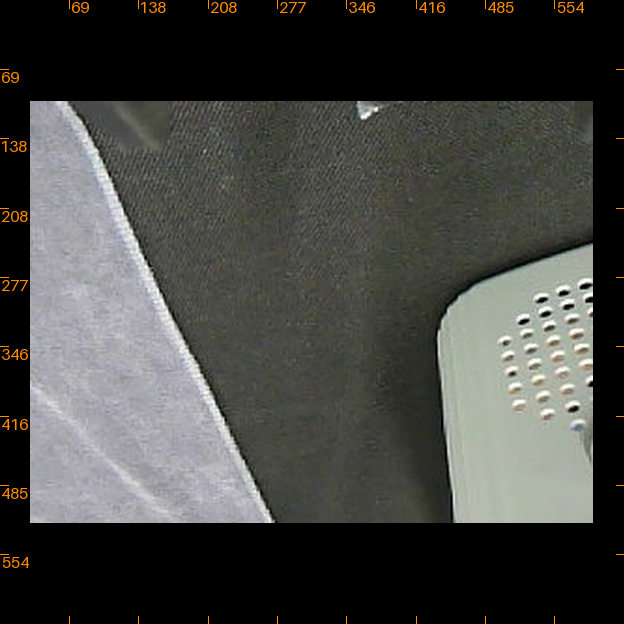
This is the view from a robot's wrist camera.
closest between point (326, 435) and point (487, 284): point (487, 284)
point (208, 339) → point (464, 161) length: 161 mm
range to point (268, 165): 412 mm
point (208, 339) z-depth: 477 mm
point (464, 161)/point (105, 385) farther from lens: point (105, 385)
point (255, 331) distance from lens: 473 mm
